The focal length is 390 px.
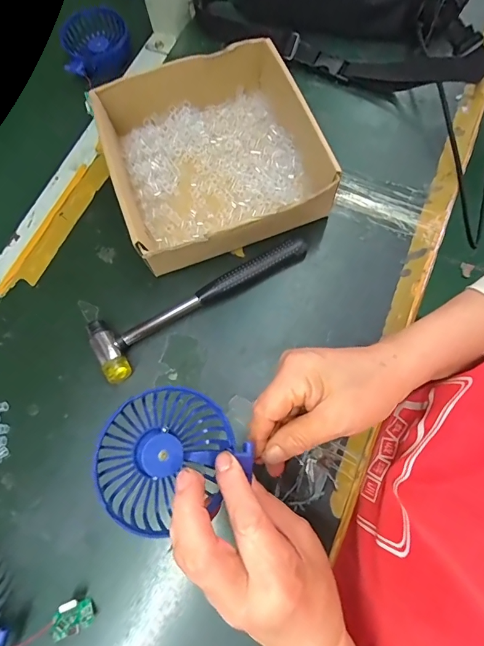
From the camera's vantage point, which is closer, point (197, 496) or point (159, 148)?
point (197, 496)

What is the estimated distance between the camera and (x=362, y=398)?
0.26 metres

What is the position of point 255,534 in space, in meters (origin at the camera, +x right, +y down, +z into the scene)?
(0.008, 0.121, 0.222)

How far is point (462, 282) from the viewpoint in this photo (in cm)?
112.3

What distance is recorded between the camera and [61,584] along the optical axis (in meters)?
0.33

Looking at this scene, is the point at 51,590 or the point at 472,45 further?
the point at 472,45

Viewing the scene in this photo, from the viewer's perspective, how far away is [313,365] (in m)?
0.27

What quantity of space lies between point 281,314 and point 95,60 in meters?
0.41

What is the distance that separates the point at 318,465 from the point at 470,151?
1.274 ft

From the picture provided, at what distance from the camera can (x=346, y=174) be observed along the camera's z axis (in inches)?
17.26

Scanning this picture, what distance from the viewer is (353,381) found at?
0.27 meters

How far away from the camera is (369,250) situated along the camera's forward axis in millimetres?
412

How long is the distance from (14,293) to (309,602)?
0.38m

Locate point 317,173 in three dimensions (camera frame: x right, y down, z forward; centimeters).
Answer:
(8.1, -16.1, 41.7)

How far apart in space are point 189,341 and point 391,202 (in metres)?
0.27

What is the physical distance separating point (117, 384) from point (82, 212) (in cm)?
19.8

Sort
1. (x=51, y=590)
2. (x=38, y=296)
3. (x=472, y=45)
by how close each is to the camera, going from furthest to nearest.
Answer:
(x=472, y=45)
(x=38, y=296)
(x=51, y=590)

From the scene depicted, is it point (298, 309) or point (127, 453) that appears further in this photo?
point (298, 309)

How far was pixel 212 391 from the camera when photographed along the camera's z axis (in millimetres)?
377

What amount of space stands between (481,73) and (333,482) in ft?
1.62

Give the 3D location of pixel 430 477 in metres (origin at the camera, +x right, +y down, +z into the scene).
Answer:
(0.126, 0.103, 0.258)

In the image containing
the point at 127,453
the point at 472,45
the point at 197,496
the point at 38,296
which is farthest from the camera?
the point at 472,45

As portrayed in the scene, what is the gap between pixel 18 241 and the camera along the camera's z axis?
0.43 m
